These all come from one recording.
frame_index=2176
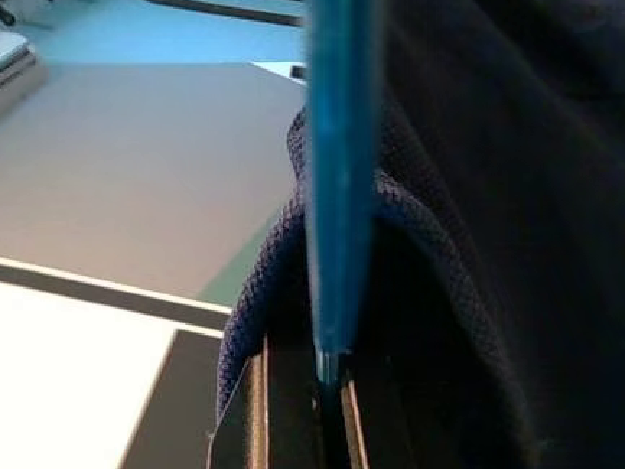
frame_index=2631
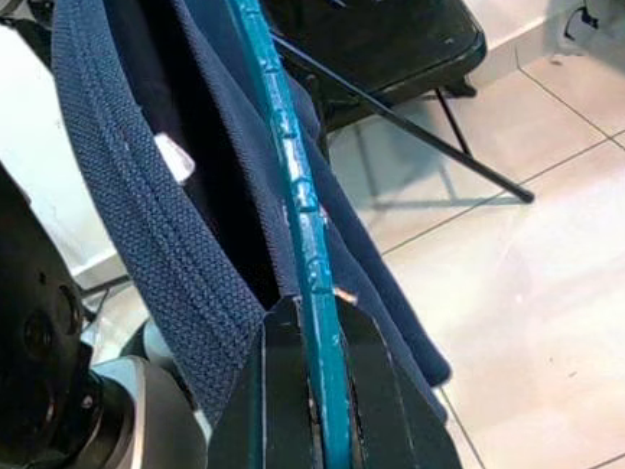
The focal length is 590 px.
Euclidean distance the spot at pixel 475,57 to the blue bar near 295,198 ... 36.6 in
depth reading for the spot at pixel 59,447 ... 12.3 in
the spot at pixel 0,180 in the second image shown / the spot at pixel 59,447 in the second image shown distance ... 5.9 in
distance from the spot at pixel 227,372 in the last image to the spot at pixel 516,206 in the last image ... 42.4 in
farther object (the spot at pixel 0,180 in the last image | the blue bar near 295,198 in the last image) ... the spot at pixel 0,180 in the last image
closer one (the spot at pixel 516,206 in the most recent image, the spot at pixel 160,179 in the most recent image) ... the spot at pixel 160,179 in the most recent image
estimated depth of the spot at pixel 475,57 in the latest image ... 36.8 in
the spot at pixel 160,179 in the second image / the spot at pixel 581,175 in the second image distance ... 43.7 in
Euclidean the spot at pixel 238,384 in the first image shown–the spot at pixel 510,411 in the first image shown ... 1.6 in
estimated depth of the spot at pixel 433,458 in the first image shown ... 2.7 in
